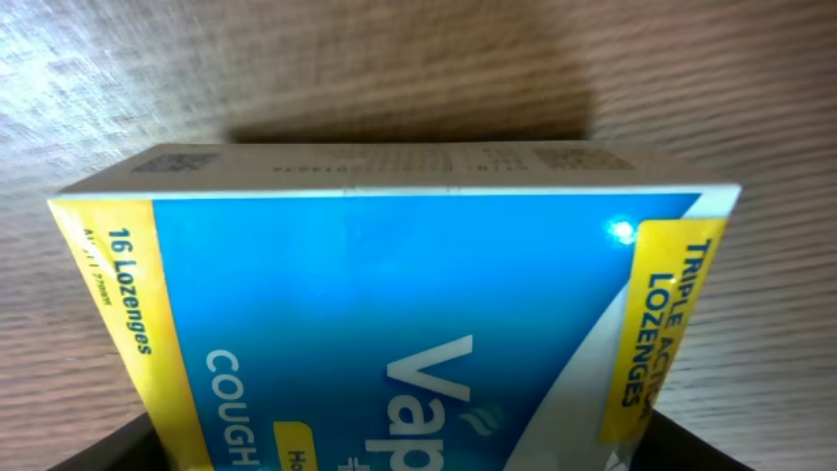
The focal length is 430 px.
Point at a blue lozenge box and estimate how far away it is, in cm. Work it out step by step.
Location: (390, 306)
Edges: (97, 306), (693, 306)
Size in the image = 693 − 97 = 596 px
Physical size ≈ 8.1 cm
Distance from the camera = focal length × physical size ÷ size in the image = 430 × 8.1 ÷ 596 = 5.8 cm
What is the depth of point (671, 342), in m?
0.061
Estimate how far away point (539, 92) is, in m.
0.077
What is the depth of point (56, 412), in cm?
10.9
